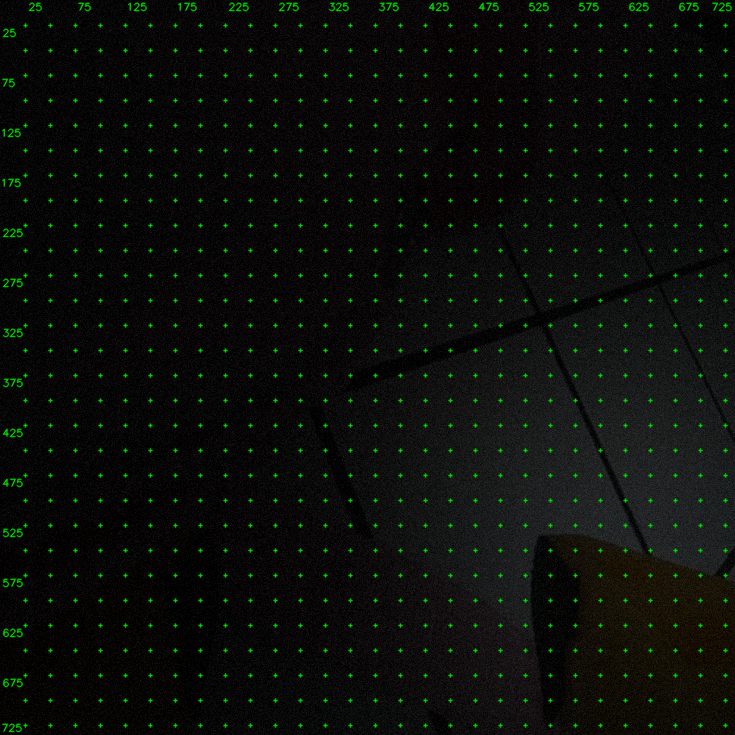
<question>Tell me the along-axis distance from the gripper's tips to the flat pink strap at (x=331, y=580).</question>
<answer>That'd be 2.8 centimetres.</answer>
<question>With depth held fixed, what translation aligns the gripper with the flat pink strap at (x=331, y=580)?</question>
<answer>0.8 centimetres to the left and 3.3 centimetres down should do it.</answer>
